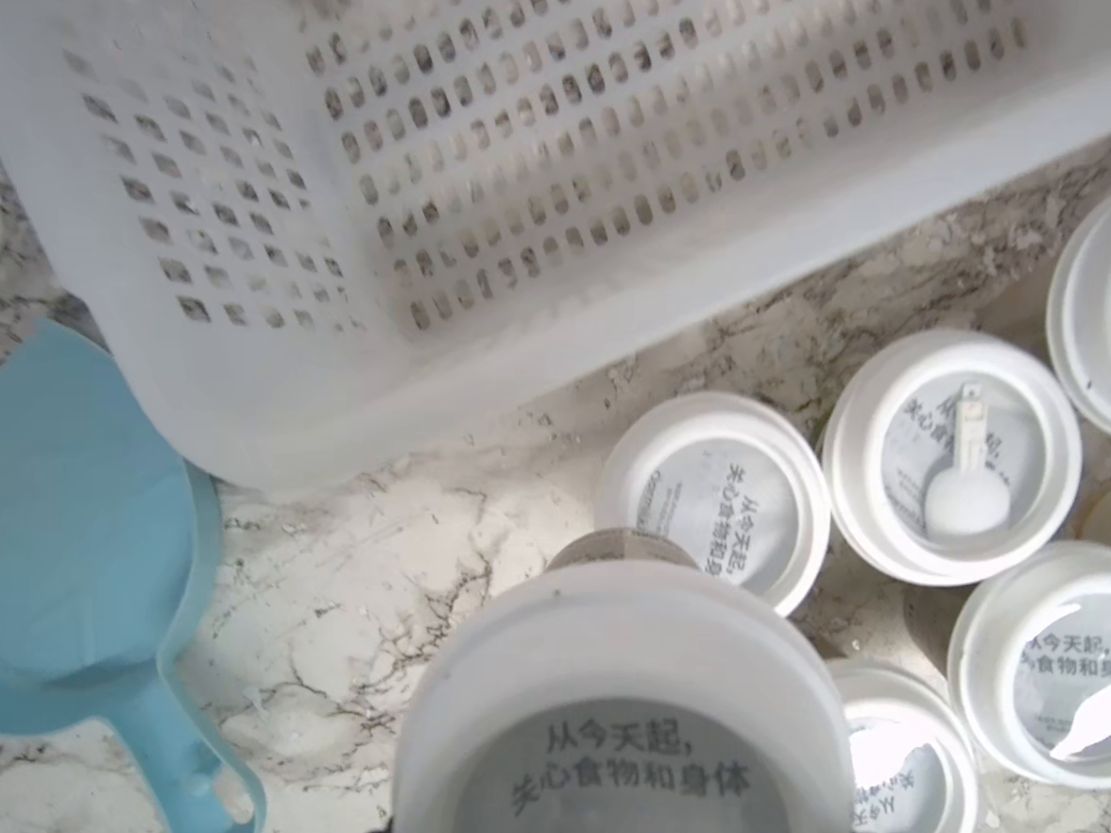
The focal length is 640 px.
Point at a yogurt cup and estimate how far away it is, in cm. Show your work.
Position in the image: (709, 479)
Opposite edges: (622, 438), (828, 535)
Apparent size = √((828 − 622)² + (535 − 438)²) = 228 px
Actual size ≈ 6.4 cm
Distance = focal length × actual size / apparent size = 640 × 6.4 / 228 = 18.0 cm
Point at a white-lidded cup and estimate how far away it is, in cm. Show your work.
Position in the image: (885, 443)
Opposite edges: (927, 331), (977, 581)
Apparent size = √((977 − 927)² + (581 − 331)²) = 255 px
Actual size ≈ 6.9 cm
Distance = focal length × actual size / apparent size = 640 × 6.9 / 255 = 17.3 cm
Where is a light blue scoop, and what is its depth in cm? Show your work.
Position in the image: (35, 550)
Opposite edges: (2, 732), (219, 510)
Apparent size = √((219 − 2)² + (732 − 510)²) = 310 px
Actual size ≈ 11.9 cm
Distance = focal length × actual size / apparent size = 640 × 11.9 / 310 = 24.6 cm
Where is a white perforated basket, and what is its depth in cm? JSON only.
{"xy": [382, 212], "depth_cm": 24.4}
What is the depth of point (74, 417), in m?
0.255
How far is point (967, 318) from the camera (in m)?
0.252
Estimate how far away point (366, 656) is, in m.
0.269
